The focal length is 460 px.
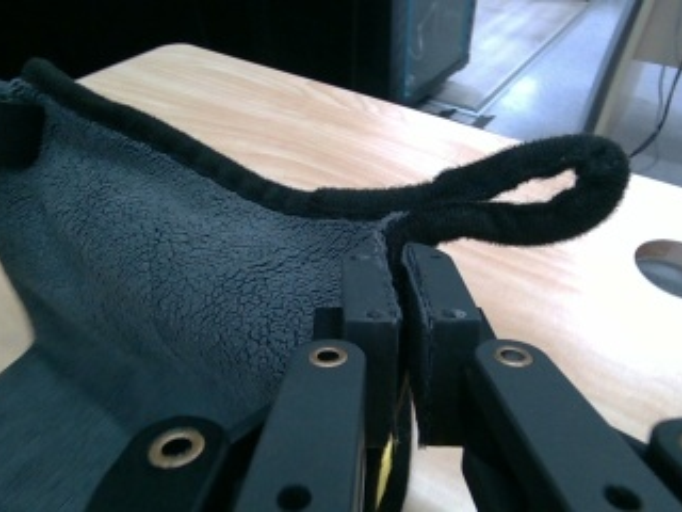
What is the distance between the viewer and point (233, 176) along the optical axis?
139 millimetres

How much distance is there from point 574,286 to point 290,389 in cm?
23.6

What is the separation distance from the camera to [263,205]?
132mm

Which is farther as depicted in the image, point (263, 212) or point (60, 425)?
point (60, 425)

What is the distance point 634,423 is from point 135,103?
46.7 cm

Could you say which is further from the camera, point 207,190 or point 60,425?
point 60,425

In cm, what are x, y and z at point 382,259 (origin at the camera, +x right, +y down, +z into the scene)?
(0.9, 0.1, 10.0)

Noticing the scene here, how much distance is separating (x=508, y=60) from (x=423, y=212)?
2175mm

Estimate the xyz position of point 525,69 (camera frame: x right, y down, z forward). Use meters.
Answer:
(0.777, -0.785, 1.919)

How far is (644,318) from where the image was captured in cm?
23.6

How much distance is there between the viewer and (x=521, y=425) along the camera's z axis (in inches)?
2.18

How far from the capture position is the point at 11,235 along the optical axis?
0.559 feet

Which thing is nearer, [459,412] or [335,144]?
[459,412]

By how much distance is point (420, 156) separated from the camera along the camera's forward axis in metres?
0.353

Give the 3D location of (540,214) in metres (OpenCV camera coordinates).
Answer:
(0.041, -0.009, 0.094)

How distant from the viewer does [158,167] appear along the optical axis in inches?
5.91

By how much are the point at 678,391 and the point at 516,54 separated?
7.055ft

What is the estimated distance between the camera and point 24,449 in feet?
0.677

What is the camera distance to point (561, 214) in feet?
0.303

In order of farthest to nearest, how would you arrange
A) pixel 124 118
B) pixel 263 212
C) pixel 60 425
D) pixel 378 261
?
pixel 60 425, pixel 124 118, pixel 263 212, pixel 378 261

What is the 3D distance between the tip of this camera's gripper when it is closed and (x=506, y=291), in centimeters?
16.4

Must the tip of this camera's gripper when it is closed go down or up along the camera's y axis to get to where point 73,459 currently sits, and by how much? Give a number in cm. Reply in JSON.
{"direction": "down", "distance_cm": 7.9}

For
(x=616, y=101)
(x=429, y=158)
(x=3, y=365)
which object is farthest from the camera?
(x=616, y=101)

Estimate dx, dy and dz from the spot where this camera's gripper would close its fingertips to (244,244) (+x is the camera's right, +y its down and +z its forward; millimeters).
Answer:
(-37, -12, 9)

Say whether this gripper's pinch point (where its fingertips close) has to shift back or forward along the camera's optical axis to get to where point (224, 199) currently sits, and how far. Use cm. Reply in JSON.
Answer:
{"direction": "forward", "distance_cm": 2.5}

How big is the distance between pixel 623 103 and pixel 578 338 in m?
1.451

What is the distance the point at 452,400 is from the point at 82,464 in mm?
189
